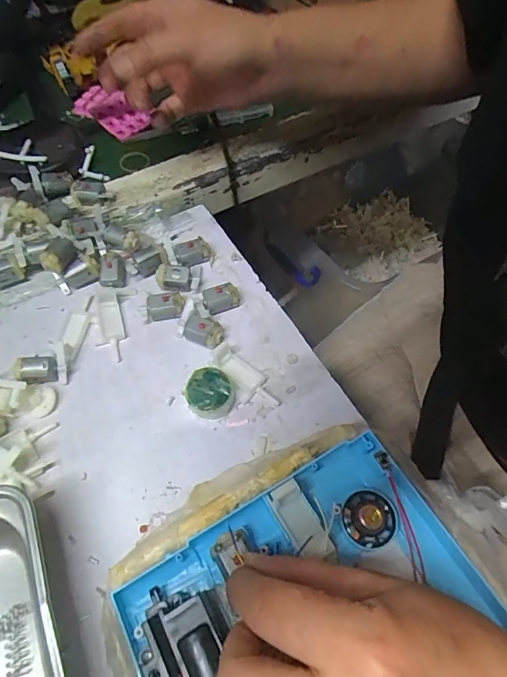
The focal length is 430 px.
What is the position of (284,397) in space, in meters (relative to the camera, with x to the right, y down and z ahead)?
(0.022, 0.042, 0.310)

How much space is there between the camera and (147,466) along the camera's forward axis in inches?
11.16

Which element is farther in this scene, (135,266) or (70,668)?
(135,266)

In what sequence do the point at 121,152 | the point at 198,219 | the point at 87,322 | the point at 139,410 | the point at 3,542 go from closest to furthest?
the point at 3,542, the point at 139,410, the point at 87,322, the point at 198,219, the point at 121,152

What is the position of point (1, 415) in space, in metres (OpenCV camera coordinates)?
(-0.170, 0.052, 0.289)

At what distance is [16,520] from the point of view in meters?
0.230

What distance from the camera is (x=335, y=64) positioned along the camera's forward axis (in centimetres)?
34.6

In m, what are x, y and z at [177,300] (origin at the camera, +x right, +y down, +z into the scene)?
(-0.060, -0.030, 0.334)

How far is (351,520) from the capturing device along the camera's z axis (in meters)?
0.234

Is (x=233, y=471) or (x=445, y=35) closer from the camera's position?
(x=233, y=471)

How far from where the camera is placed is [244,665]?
0.497ft

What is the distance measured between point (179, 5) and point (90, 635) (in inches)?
15.60

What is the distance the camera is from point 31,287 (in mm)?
358

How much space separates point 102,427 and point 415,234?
959 millimetres

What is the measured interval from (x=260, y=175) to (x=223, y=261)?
0.417 ft

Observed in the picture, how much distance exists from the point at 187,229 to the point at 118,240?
63mm

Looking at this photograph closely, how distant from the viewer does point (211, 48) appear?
0.302 m

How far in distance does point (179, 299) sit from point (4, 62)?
0.315 meters

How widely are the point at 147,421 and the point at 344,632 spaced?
0.632ft

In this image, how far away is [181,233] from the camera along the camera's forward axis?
15.32 inches

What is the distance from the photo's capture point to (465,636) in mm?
156

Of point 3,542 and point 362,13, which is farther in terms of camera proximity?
point 362,13

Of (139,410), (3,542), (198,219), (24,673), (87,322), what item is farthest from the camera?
(198,219)
